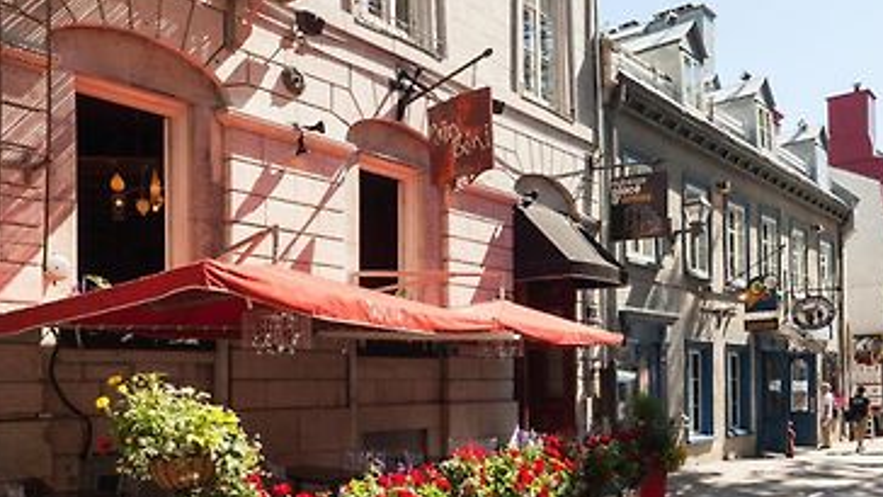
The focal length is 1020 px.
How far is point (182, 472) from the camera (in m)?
5.738
